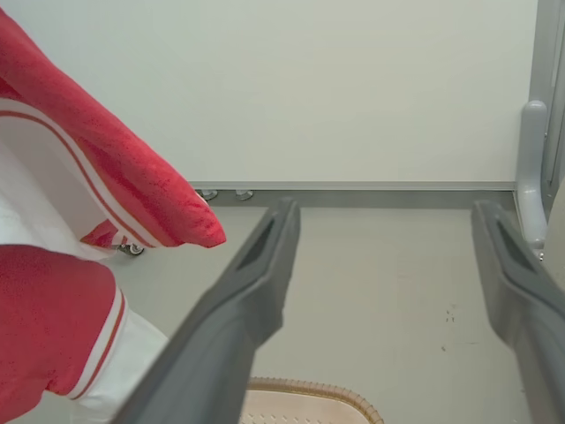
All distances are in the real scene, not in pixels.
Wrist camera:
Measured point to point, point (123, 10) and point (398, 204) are 63.6 centimetres apart.
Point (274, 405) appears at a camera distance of 47.5 centimetres.
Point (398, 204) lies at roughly 91.6 centimetres from the camera.
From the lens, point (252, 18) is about 73.9 centimetres away.
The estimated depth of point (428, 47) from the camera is 66.4 centimetres.
